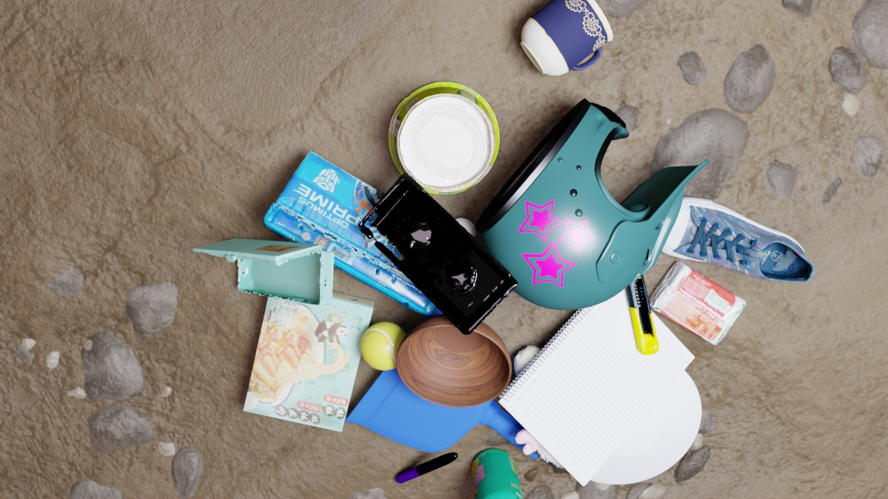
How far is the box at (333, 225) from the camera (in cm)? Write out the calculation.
Edges: (267, 212), (439, 311)
True size across the view ≈ 26.3 cm
Size in pixels = √((439 − 267)² + (311 − 212)²) = 198 px
Focal length ≈ 640 px
Depth = focal length × true size / size in pixels = 640 × 26.3 / 198 = 85.0 cm
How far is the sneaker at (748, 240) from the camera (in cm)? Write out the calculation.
Edges: (670, 230), (813, 266)
True size across the view ≈ 19.9 cm
Size in pixels = √((813 − 670)² + (266 − 230)²) = 147 px
Depth = focal length × true size / size in pixels = 640 × 19.9 / 147 = 86.6 cm
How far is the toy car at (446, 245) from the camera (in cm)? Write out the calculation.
Edges: (381, 199), (493, 310)
True size across the view ≈ 19.4 cm
Size in pixels = √((493 − 381)² + (310 − 199)²) = 158 px
Depth = focal length × true size / size in pixels = 640 × 19.4 / 158 = 78.6 cm
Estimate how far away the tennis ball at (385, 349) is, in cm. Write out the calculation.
Edges: (382, 321), (382, 371)
True size across the view ≈ 6.7 cm
Size in pixels = 371 − 321 = 50 px
Depth = focal length × true size / size in pixels = 640 × 6.7 / 50 = 85.8 cm
